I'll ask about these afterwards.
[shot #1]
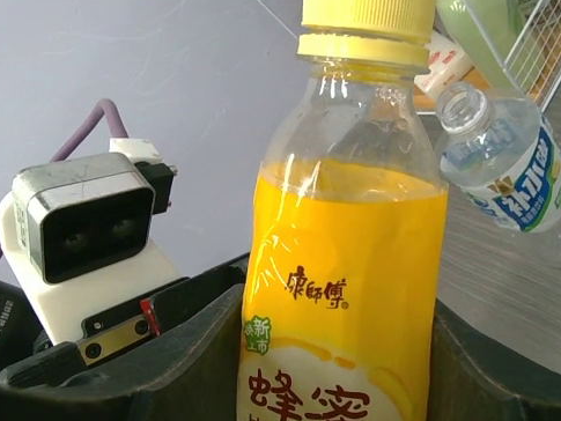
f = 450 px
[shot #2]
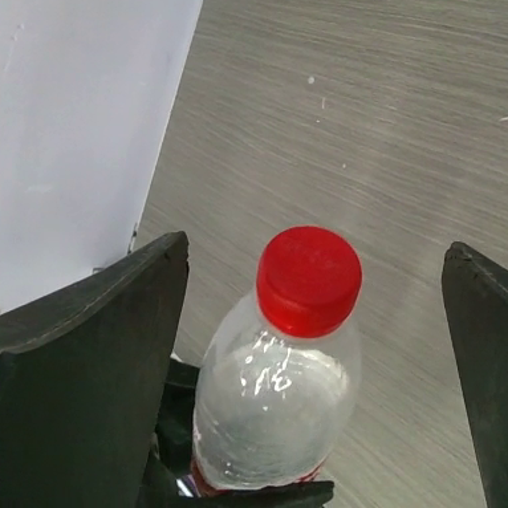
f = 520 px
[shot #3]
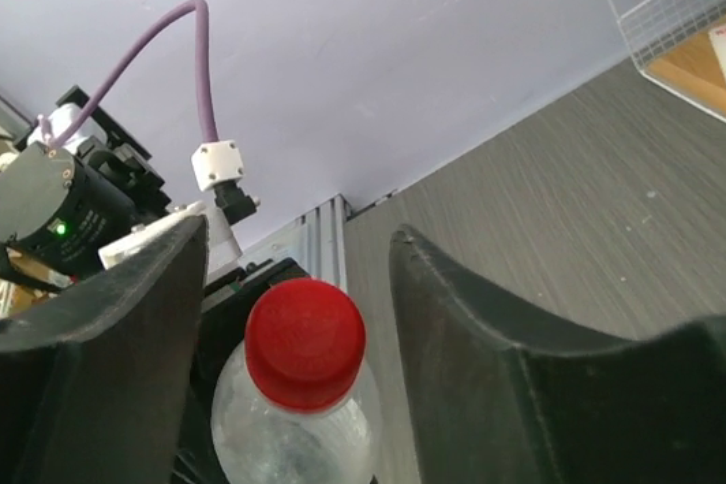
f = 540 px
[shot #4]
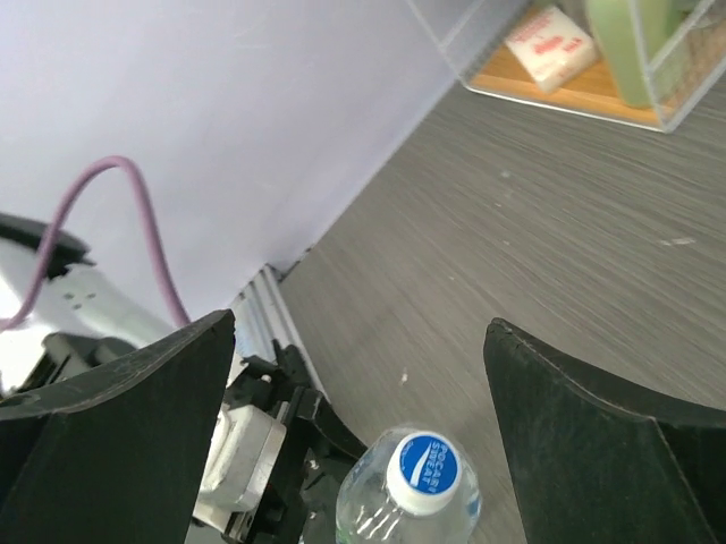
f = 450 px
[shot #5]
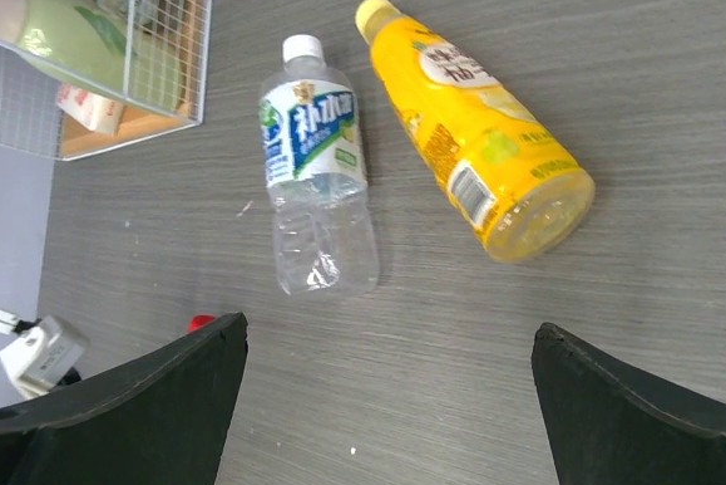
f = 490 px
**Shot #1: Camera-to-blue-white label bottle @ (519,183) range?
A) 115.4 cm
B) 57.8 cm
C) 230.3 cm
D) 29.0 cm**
D) 29.0 cm

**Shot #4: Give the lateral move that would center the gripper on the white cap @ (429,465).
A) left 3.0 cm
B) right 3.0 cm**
B) right 3.0 cm

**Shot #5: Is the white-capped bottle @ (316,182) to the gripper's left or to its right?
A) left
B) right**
A) left

